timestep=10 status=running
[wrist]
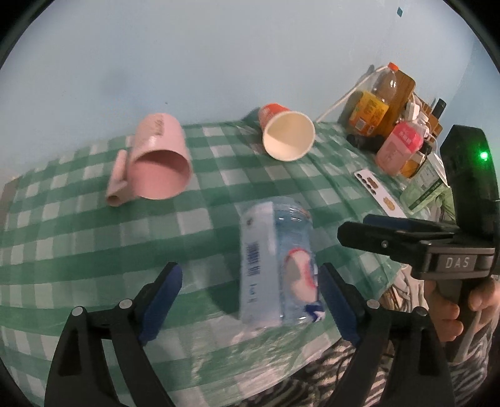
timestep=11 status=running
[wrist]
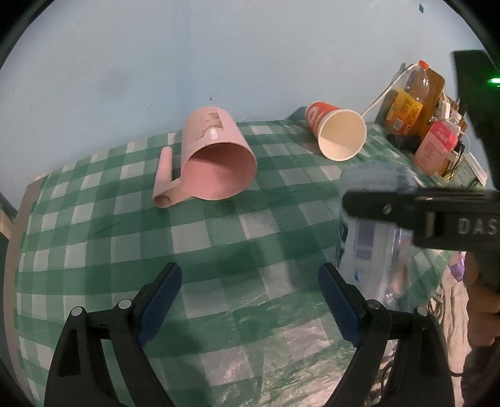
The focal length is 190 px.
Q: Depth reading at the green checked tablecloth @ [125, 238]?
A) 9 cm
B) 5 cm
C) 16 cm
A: C)
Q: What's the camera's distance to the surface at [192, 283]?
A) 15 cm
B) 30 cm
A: A)
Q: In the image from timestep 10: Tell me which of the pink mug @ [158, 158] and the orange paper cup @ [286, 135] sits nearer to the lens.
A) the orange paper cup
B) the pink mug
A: B)
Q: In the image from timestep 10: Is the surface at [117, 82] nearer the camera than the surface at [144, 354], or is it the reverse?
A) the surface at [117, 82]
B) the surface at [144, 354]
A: B)
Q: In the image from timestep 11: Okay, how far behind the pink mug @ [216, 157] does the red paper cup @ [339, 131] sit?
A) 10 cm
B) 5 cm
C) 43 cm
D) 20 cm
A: B)
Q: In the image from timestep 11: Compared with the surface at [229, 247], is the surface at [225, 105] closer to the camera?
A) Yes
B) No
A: B)
